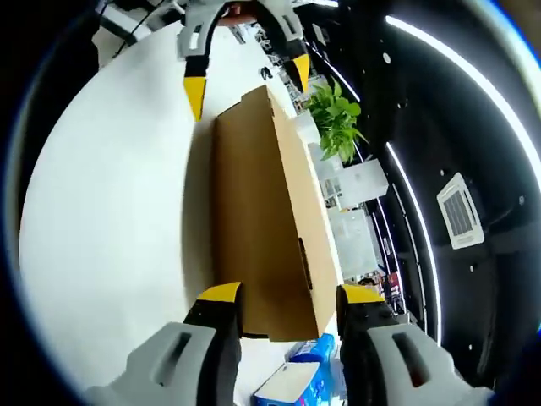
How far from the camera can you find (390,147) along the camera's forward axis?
3.861 metres

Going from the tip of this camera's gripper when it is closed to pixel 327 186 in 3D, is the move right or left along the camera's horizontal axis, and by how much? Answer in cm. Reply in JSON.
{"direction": "right", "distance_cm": 87.6}

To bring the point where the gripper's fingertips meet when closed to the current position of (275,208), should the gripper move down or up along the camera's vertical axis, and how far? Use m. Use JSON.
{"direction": "up", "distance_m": 0.054}

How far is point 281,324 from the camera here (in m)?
0.117

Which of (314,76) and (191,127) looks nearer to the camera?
(191,127)

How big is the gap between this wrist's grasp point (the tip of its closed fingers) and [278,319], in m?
0.037

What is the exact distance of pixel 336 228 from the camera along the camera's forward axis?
1.184m

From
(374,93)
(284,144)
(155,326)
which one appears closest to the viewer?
(155,326)

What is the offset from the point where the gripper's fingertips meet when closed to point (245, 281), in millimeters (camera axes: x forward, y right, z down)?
(8, -42, 6)

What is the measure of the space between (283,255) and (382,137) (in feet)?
16.940

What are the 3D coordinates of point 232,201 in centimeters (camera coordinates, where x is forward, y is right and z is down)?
(17.1, -5.0, -0.5)

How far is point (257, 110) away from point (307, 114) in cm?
59.1

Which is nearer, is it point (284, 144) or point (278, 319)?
point (278, 319)

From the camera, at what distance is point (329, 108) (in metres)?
0.603

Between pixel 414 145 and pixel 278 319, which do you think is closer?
pixel 278 319

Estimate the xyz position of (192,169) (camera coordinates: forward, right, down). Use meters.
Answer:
(0.178, -0.102, -0.041)

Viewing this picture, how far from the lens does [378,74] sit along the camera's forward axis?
8.926 ft

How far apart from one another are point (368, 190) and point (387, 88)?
341.7cm

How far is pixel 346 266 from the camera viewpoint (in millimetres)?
1085

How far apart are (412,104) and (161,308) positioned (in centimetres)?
376.2

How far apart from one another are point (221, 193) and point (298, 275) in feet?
0.391

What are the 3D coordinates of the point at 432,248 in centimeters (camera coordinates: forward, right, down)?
(285.5, 330.5, 92.3)

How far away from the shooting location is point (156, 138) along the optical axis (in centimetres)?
13.5

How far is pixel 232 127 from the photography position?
211mm

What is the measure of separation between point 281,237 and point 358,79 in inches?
208.26

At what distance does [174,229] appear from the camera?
0.449 ft

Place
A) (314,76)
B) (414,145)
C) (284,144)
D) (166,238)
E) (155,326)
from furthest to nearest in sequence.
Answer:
(314,76)
(414,145)
(284,144)
(166,238)
(155,326)
